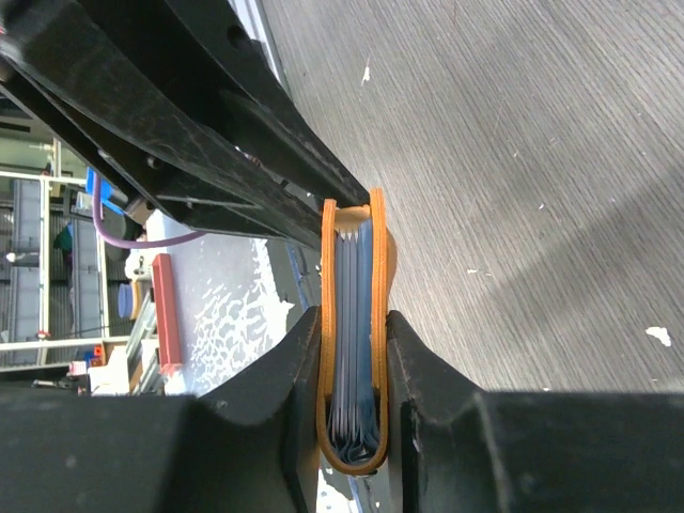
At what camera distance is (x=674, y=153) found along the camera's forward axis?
18.6 centimetres

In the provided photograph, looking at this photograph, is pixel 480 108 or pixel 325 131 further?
pixel 325 131

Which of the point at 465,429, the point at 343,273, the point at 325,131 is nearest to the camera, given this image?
the point at 465,429

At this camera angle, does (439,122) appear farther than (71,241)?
No

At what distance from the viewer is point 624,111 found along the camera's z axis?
0.669 feet

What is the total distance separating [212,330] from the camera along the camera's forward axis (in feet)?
2.088

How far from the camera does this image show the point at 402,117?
332 mm

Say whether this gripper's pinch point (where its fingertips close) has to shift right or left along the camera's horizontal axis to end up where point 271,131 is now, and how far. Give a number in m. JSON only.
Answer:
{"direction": "left", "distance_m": 0.029}

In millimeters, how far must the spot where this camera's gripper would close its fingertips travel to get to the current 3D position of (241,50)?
99

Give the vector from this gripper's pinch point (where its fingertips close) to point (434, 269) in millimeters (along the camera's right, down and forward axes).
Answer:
(57, -11, 152)

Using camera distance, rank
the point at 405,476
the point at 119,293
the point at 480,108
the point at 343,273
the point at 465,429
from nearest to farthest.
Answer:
1. the point at 465,429
2. the point at 405,476
3. the point at 343,273
4. the point at 480,108
5. the point at 119,293

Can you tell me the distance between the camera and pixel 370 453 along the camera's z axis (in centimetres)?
10.7

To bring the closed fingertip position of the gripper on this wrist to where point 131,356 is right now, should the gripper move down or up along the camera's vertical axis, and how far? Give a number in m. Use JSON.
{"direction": "down", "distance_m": 0.186}

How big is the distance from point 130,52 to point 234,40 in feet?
0.109

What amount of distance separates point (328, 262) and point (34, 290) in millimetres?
4198

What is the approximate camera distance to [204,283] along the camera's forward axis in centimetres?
67.1

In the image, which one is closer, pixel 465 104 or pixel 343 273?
pixel 343 273

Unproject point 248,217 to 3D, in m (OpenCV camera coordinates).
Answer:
(-0.037, -0.016, 0.189)

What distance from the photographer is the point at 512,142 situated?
0.832 ft

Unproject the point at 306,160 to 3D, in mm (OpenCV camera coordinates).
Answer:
(-13, -36, 175)

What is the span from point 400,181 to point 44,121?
0.739ft

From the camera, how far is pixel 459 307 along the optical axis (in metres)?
0.283

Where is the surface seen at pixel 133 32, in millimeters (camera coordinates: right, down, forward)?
(-66, -71, 149)

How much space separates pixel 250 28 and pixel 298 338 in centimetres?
54.9

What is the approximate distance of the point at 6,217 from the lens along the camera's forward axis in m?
3.785

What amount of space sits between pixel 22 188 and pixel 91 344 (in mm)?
1501

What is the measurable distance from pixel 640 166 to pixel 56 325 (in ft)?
13.487
